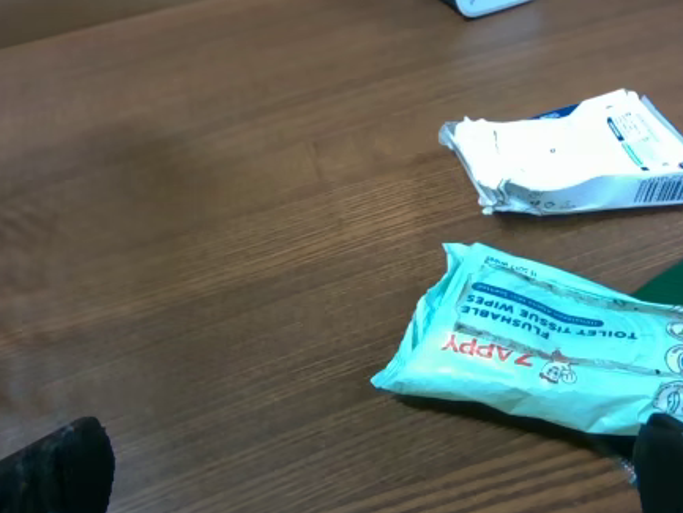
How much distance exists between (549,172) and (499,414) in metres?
0.122

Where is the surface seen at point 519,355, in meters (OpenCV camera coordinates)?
(0.062, 0.035, 0.174)

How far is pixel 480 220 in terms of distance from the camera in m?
0.266

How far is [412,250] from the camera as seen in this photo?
261 mm

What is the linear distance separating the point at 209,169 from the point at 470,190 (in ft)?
0.542

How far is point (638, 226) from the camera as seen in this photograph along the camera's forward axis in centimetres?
24.6

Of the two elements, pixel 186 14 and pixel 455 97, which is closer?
pixel 455 97

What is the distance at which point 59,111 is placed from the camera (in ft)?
1.353

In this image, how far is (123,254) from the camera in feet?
0.960

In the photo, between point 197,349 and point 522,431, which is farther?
point 197,349

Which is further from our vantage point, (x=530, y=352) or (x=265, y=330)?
(x=265, y=330)

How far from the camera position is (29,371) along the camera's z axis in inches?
9.83

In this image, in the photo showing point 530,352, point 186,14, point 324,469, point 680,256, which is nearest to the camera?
point 530,352

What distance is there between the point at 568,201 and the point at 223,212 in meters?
0.189

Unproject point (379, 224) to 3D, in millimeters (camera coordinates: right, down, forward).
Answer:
(21, -17, 276)

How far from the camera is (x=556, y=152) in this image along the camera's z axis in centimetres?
25.9

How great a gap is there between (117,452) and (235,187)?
16.2 cm

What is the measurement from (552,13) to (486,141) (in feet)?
0.695

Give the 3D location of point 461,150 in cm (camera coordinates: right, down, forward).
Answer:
(6.3, -5.5, 26.6)

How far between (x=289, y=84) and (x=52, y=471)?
1.145 feet

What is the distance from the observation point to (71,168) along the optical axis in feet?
1.176

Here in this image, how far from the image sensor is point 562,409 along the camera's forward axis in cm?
16.9

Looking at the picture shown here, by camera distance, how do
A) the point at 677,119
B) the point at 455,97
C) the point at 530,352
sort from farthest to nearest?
the point at 455,97, the point at 677,119, the point at 530,352
